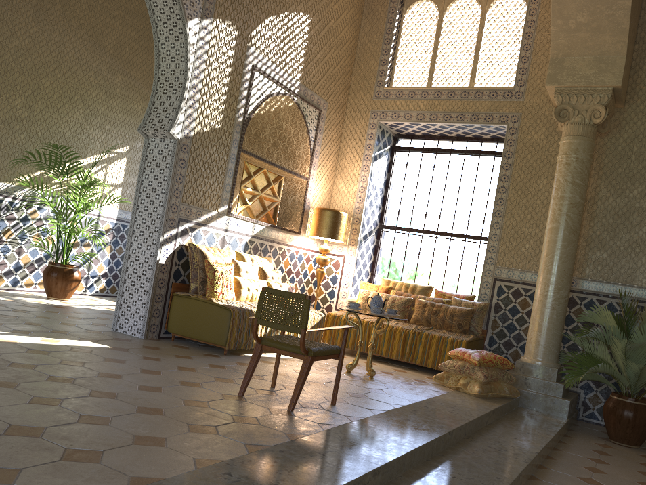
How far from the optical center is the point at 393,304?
11.8m

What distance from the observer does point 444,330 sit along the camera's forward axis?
1109 cm

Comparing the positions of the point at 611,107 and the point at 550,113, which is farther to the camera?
the point at 550,113

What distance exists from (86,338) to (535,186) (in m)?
8.38

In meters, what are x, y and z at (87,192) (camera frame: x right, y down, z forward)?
(-5.22, -1.11, 13.42)

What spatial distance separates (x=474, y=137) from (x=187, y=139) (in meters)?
6.62

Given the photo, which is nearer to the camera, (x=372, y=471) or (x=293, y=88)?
(x=372, y=471)

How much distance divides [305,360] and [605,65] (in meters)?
7.53

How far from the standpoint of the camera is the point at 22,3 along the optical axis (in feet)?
40.3

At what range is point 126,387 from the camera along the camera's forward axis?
5.93 metres

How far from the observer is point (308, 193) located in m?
12.8

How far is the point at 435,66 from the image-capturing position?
1316cm

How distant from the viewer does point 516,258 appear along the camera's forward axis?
11486 millimetres

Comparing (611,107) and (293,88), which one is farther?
(293,88)

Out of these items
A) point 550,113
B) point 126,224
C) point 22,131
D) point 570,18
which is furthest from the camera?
point 126,224

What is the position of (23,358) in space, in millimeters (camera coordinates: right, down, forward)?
(-3233, 1255, 6465)

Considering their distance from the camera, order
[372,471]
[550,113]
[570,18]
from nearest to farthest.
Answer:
[372,471] < [570,18] < [550,113]

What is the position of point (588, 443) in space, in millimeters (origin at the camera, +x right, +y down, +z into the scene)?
(3948, 2988, 8724)

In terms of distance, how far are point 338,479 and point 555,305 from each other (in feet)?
23.4

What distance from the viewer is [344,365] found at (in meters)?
9.97

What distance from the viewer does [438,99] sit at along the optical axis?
1270cm

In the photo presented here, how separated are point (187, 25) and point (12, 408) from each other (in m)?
6.41

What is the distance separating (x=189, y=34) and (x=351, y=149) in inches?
202
